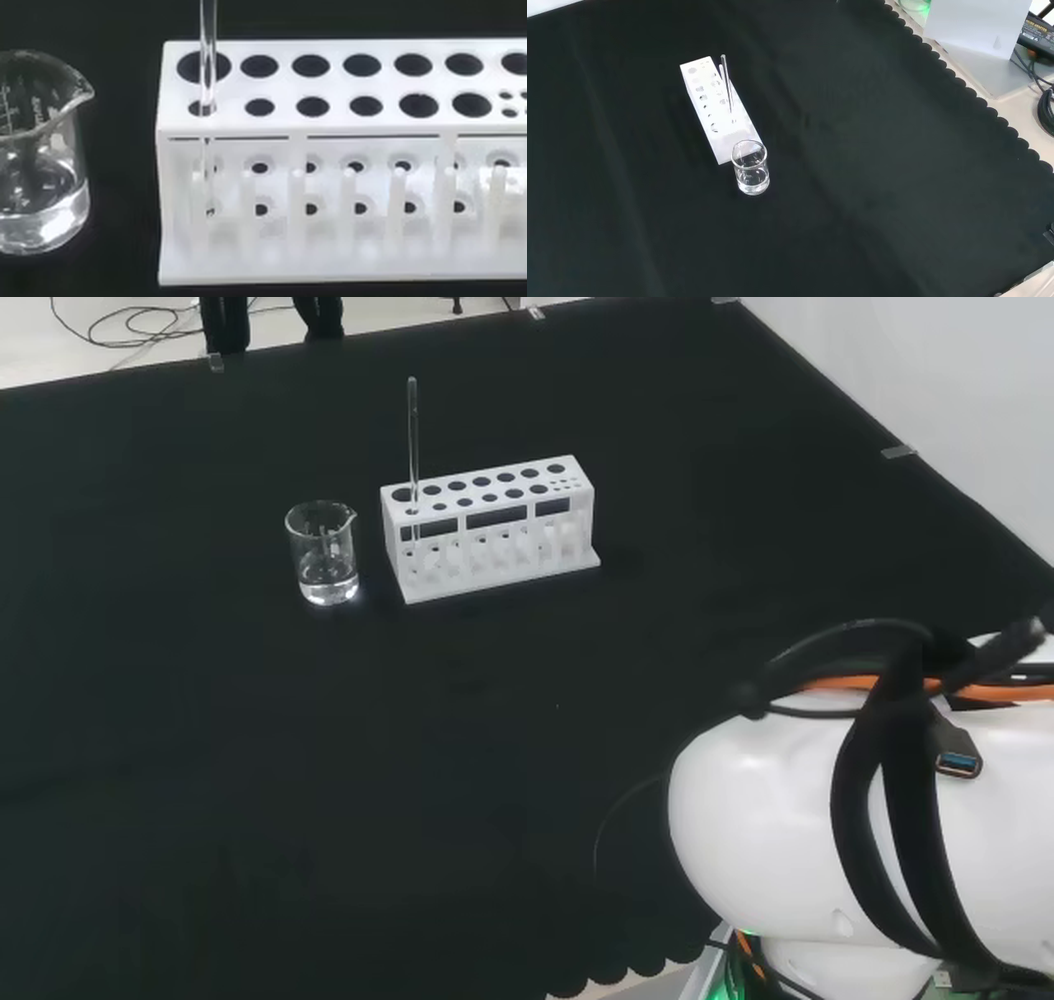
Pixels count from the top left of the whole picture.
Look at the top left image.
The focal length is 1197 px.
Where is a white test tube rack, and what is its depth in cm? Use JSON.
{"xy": [368, 160], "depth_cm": 65.3}
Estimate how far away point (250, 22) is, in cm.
82.5
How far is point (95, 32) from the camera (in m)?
0.813
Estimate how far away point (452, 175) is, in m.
0.644
